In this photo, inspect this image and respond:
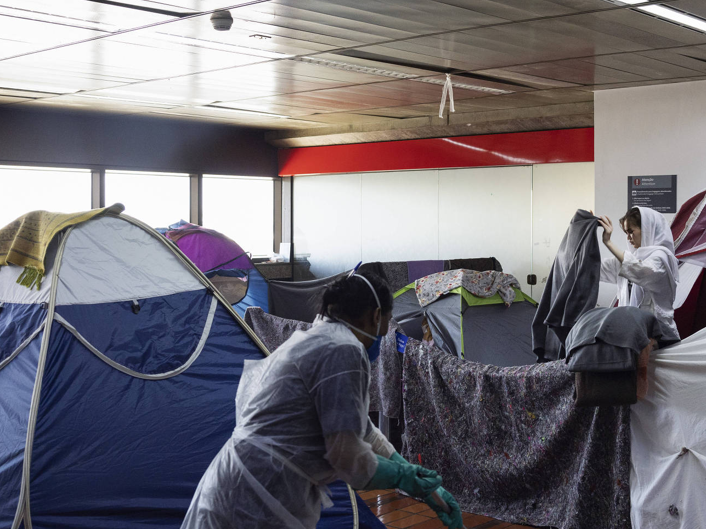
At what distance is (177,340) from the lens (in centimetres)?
354

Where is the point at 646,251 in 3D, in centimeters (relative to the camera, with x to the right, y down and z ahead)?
(146, -6, 457)

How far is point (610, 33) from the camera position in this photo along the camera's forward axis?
195 inches

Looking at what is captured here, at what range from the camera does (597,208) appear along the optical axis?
22.8 feet

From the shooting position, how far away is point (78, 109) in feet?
28.9

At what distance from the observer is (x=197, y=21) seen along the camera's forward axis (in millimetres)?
4802

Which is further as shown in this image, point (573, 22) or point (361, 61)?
point (361, 61)

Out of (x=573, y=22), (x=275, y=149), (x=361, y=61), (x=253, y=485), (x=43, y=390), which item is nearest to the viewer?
(x=253, y=485)

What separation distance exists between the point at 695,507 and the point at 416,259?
5899mm

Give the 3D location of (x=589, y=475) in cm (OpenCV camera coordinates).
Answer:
(108, 96, 418)

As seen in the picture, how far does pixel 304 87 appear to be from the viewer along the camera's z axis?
709cm

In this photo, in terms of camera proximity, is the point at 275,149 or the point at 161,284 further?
the point at 275,149

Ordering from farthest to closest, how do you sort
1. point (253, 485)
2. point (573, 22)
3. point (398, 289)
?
point (398, 289) > point (573, 22) > point (253, 485)

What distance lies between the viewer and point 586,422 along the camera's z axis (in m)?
4.19

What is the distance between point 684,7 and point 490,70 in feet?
6.28

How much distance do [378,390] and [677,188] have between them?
2.70 m

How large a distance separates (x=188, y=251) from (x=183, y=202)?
257cm

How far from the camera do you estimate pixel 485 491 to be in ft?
15.1

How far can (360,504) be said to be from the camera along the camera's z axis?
3.70 metres

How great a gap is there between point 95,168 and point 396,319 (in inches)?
180

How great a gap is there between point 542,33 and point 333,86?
233cm

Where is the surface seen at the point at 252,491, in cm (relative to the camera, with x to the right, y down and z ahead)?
(-24, 56, 225)

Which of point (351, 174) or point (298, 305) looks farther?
point (351, 174)
